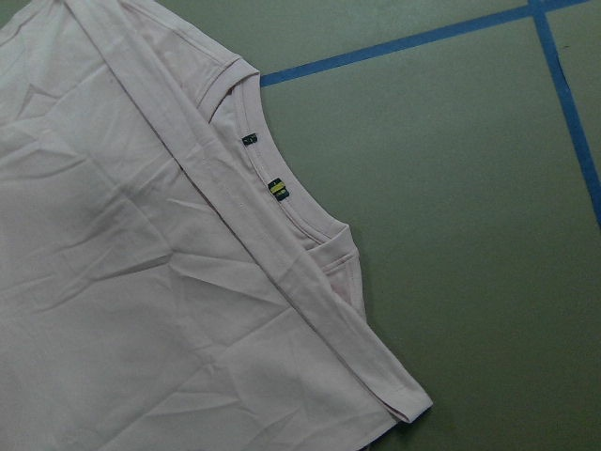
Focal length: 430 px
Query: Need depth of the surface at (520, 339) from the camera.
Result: 30.8 centimeters.
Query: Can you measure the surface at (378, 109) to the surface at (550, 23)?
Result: 14.9 centimeters.
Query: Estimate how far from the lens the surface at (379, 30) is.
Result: 36.1 centimeters.
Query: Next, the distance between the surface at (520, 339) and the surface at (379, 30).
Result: 26.5 centimeters.
